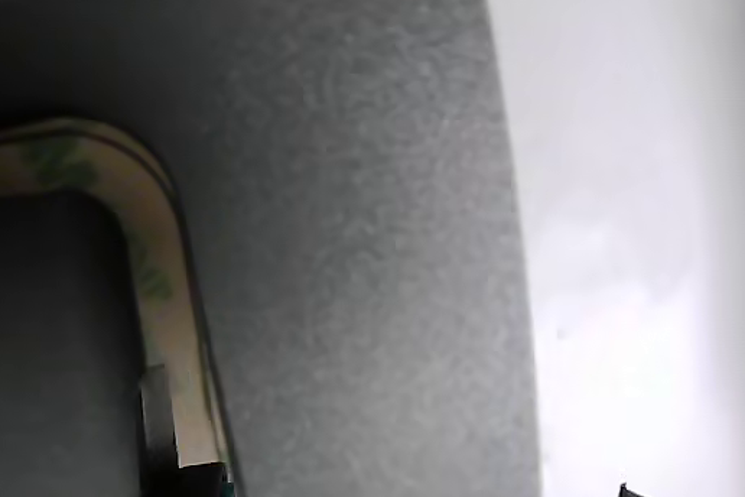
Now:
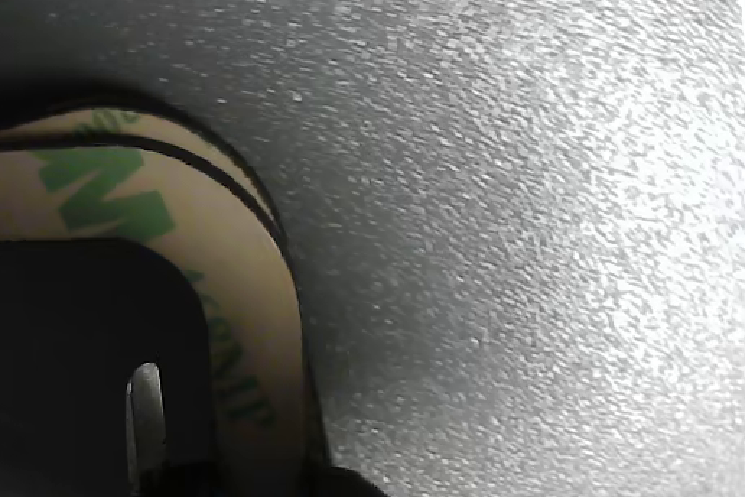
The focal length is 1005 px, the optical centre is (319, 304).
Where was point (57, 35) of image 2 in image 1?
[69, 77]
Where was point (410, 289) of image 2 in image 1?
[277, 256]
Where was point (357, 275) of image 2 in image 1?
[243, 244]
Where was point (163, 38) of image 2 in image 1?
[134, 84]
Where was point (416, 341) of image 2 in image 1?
[279, 292]
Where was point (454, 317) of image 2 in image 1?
[305, 277]
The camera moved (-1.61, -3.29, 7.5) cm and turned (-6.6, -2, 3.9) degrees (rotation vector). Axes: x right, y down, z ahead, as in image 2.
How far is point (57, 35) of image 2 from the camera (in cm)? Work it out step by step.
Same point in image 1: (69, 77)
Lens distortion: too large to triangulate
Depth by eye ≈ 12.6 cm
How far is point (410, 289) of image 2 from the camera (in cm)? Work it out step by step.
Same point in image 1: (277, 256)
Lens distortion: small
Corrected for the turn = (277, 256) rotated by (6.6, 2, -3.9) degrees = (305, 141)
Parallax in y = 141 - 289 = -148 px
Pixels from centre = 141 - 304 = -163 px
Depth = (focal length * move down - pixels from centre * move ahead) / parallax = (1005 * (-3.29) - (-163) * 7.5) / (-148) = (-3306.45 - (-1222.5)) / (-148) = -2083.95 / (-148) = 14.1 cm
